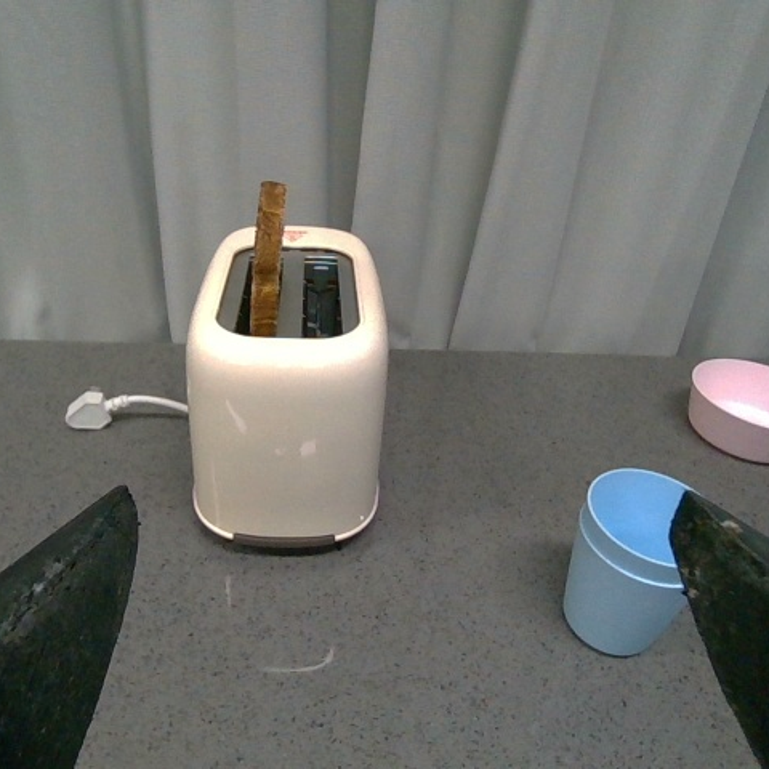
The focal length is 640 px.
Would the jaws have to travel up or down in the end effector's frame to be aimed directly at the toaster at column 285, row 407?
down
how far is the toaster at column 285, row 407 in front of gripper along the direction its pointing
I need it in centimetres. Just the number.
24.7
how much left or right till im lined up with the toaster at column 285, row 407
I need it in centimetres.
left: 4.2
